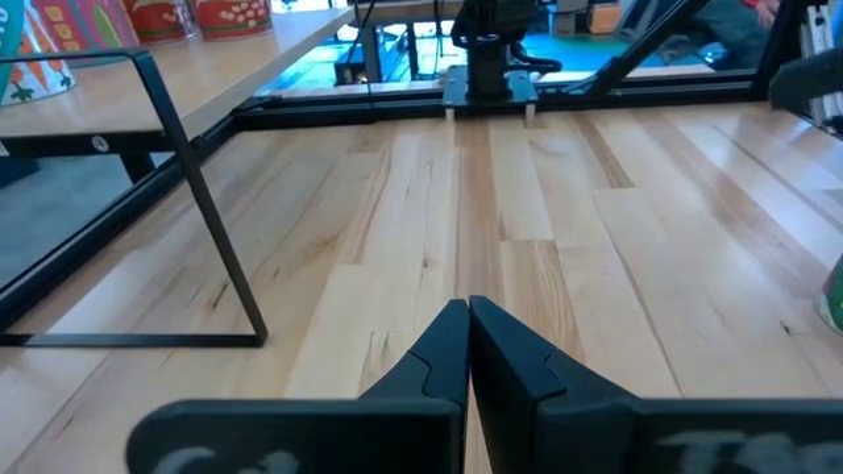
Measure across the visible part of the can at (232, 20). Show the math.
Real size: about 6.3 cm
Edge pixels: (198, 20), (270, 20)
Size in pixels = 270 - 198 = 72 px
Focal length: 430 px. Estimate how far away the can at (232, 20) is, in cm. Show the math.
Depth = focal length * real size / size in pixels = 430 * 6.3 / 72 = 37.6 cm
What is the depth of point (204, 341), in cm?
28.8
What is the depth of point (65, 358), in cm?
28.5
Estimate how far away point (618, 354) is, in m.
0.256
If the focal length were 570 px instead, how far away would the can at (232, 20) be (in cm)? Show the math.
Depth = focal length * real size / size in pixels = 570 * 6.3 / 72 = 49.9 cm
